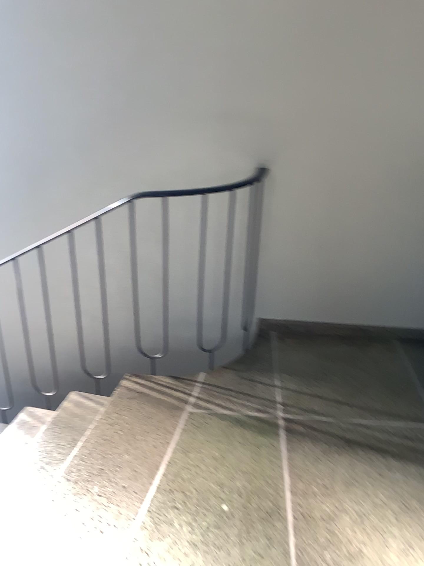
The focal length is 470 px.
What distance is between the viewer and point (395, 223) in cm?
236

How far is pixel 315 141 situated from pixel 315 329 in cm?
103

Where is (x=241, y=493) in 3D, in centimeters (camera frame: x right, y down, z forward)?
(10, 76, 170)

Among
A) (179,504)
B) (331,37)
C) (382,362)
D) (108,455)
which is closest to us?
(179,504)

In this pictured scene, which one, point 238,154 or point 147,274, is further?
point 147,274

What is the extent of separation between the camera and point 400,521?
161 centimetres

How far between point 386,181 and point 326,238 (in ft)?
1.30

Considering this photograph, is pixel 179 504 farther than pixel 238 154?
No

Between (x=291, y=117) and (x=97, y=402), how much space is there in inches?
65.5

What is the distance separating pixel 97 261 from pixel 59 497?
4.20 ft

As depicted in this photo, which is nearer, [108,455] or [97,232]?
[108,455]

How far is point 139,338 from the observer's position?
110 inches

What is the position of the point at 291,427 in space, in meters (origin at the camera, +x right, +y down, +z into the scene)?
(0.34, 0.62, 2.01)

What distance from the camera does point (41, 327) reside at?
2838mm

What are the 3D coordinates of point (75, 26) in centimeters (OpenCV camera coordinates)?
(-61, -113, 210)

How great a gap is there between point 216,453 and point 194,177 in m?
1.31

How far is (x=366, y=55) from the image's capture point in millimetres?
2051

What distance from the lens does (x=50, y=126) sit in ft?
7.54

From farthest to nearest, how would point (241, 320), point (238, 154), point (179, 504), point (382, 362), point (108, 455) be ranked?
point (241, 320) → point (382, 362) → point (238, 154) → point (108, 455) → point (179, 504)

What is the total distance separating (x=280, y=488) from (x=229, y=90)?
5.57 ft

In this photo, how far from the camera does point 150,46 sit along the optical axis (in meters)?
2.11

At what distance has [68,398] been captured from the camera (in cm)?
241

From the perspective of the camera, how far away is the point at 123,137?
2291 mm
